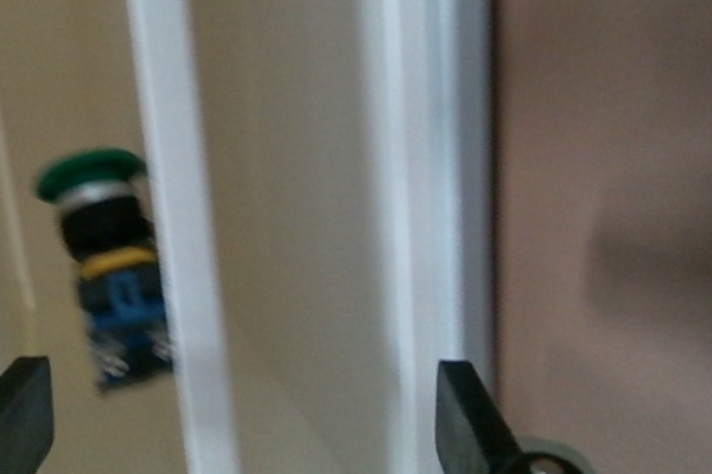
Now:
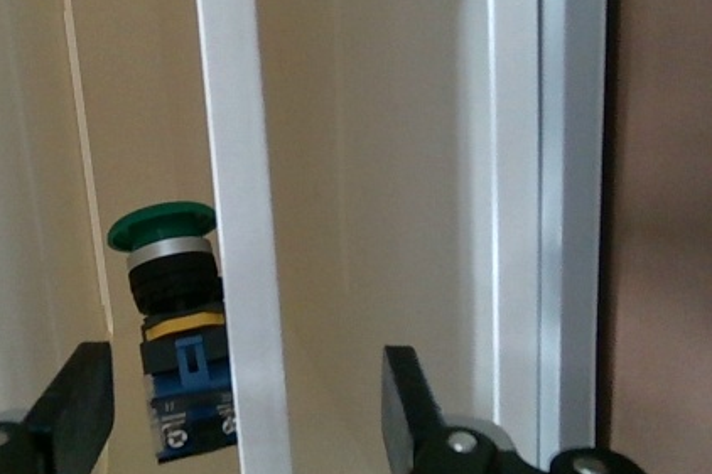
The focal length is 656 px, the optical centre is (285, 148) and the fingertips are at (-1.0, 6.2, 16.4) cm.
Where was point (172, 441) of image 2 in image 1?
[114, 371]
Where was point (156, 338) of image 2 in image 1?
[89, 275]
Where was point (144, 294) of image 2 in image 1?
[76, 238]
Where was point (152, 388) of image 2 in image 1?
[89, 322]
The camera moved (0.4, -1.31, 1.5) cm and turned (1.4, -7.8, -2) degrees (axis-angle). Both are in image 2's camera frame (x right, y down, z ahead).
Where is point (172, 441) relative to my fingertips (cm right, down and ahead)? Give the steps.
Same point in image 1: (114, 371)
Lens distortion: small
Without the rotation = (114, 371) rotated by (-1.4, 7.8, 2) degrees = (198, 378)
Shift in y = 378 - 441 = -63 px
Pixels from centre = 378 - 148 = 230 px
Depth = (focal length * move down - pixels from centre * move ahead) / shift = (656 * (-1.31) - 230 * 1.5) / (-63) = (-859.36 - 345) / (-63) = -1204.36 / (-63) = 19.1 cm
Right of the camera = (x - centre x) * depth / focal length = (172 - 285) * 19.1 / 656 = -3.3 cm
Down from the camera = (y - centre y) * depth / focal length = (441 - 148) * 19.1 / 656 = 8.5 cm
Offset = (right, down, depth) - fingertips = (-3.3, 8.5, 19.1) - (-1.0, 6.2, 16.4) = (-2.3, 2.3, 2.7) cm
Between the fingers? no
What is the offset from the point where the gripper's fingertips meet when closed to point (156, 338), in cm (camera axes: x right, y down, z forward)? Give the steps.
Same point in image 1: (89, 275)
Lens distortion: small
Without the rotation = (89, 275) rotated by (-1.4, 7.8, 2) degrees = (178, 282)
Shift in y = 282 - 338 = -56 px
Pixels from centre = 282 - 148 = 134 px
Depth = (focal length * move down - pixels from centre * move ahead) / shift = (656 * (-1.31) - 134 * 1.5) / (-56) = (-859.36 - 201) / (-56) = -1060.36 / (-56) = 18.9 cm
Right of the camera = (x - centre x) * depth / focal length = (156 - 285) * 18.9 / 656 = -3.7 cm
Down from the camera = (y - centre y) * depth / focal length = (338 - 148) * 18.9 / 656 = 5.5 cm
Offset = (right, down, depth) - fingertips = (-3.7, 5.5, 18.9) - (-1.0, 6.2, 16.4) = (-2.7, -0.7, 2.5) cm
Between the fingers? no
